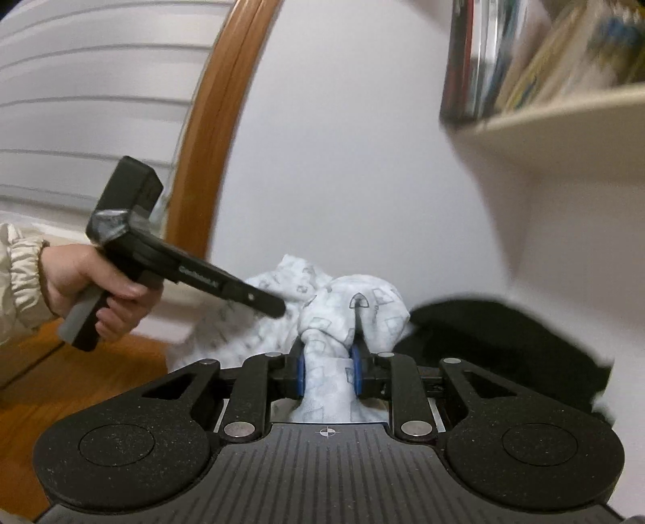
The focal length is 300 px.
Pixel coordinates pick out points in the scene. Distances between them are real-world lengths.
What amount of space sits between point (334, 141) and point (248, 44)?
216mm

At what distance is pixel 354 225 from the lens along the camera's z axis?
1.562ft

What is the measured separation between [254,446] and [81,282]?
23.7 cm

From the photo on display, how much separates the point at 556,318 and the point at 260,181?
57.7cm

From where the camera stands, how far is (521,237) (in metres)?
0.565

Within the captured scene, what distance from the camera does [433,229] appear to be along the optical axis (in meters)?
0.511

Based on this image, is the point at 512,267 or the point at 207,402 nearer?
the point at 207,402

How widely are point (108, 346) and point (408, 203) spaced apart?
55.0cm

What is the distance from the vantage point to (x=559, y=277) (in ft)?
1.490

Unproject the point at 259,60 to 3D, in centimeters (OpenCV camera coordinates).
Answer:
(-10.3, -31.9, 38.4)

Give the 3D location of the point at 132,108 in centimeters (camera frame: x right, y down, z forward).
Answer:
(-34.6, -28.2, 40.6)

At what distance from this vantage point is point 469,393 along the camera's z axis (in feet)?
0.214

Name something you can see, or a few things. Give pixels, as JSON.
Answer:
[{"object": "wooden bench", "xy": [61, 386]}]

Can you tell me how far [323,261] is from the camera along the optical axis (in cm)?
47.6

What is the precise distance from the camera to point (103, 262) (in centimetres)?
19.2

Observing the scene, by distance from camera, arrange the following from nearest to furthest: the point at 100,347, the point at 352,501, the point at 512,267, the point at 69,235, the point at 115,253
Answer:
the point at 352,501 < the point at 115,253 < the point at 100,347 < the point at 69,235 < the point at 512,267

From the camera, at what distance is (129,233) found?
0.586 ft

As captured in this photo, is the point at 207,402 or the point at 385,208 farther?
the point at 385,208
